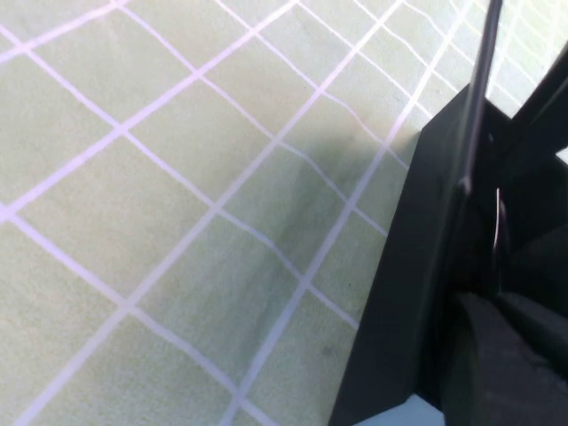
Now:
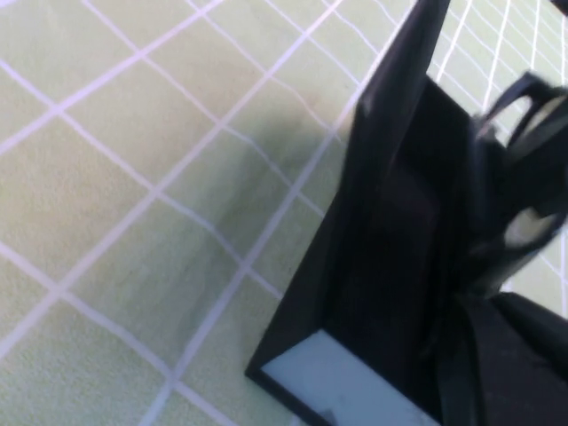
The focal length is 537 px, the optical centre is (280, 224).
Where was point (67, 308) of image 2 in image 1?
[135, 324]
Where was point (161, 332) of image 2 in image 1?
[225, 348]
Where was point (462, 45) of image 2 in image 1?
[512, 55]
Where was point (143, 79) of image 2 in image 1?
[200, 98]
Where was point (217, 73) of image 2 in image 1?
[271, 90]
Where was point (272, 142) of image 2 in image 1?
[326, 157]
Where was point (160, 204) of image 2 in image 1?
[220, 220]
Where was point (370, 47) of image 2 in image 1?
[420, 60]
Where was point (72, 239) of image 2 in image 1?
[138, 255]
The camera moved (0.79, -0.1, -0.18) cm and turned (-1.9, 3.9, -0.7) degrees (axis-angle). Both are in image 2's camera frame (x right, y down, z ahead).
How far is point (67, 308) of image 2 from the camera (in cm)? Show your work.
Match in image 1: (135, 324)
Lens distortion: small
With the camera's turn undone = (135, 324) rotated by (1.9, -3.9, 0.7) degrees = (95, 306)
Shift in x = 95 − 67 = 28 px
Pixels from centre = 95 − 280 = -185 px
Depth = (focal length × move right − pixels from centre × move ahead) ÷ shift = (537 × 0.79 − (-185) × (-0.18)) ÷ 28 = (424.23 − 33.3) ÷ 28 = 390.93 ÷ 28 = 14.0 cm
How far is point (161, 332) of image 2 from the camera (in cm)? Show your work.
Match in image 1: (225, 348)
Lens distortion: small
With the camera's turn undone = (225, 348) rotated by (1.9, -3.9, 0.7) degrees = (187, 330)
Shift in x = 187 − 161 = 26 px
Pixels from centre = 187 − 280 = -93 px
Depth = (focal length × move right − pixels from centre × move ahead) ÷ shift = (537 × 0.79 − (-93) × (-0.18)) ÷ 26 = (424.23 − 16.74) ÷ 26 = 407.49 ÷ 26 = 15.7 cm
